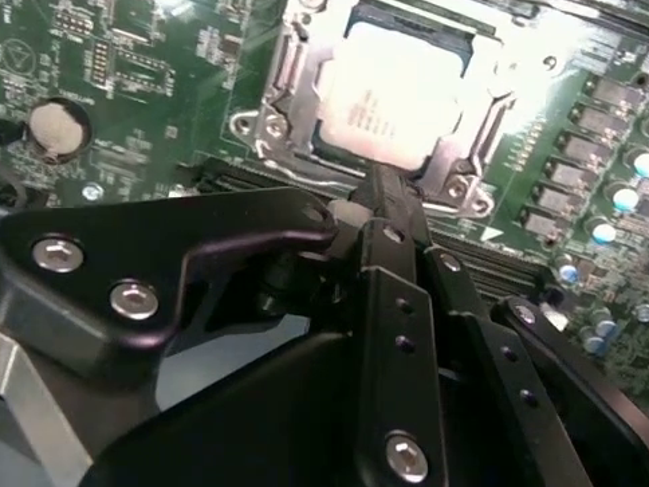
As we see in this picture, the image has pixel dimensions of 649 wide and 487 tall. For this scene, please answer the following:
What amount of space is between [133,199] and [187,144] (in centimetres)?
3.5

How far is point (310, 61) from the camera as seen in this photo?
0.177 m

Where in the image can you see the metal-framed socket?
(282, 70)

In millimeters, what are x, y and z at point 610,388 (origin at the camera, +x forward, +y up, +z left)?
(103, -29, -57)

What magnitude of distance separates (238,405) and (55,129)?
17.2 centimetres

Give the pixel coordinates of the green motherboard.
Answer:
(113,55)

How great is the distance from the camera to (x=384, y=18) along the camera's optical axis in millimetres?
170

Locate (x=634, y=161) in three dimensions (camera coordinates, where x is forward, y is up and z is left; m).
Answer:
(0.178, 0.029, -0.108)

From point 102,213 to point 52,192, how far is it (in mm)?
160

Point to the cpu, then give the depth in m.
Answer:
(394, 106), 0.180 m

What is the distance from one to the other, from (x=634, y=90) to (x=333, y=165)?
0.108m

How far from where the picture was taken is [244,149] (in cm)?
20.2

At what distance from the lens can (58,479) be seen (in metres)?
0.067

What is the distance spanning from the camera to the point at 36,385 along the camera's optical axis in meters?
0.068

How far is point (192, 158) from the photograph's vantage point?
0.207 m

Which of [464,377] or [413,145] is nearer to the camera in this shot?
[464,377]

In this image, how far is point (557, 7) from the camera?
0.165 meters

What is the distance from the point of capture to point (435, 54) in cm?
17.0

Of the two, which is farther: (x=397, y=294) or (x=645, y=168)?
(x=645, y=168)

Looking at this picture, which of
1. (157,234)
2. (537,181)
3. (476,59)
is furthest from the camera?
(537,181)
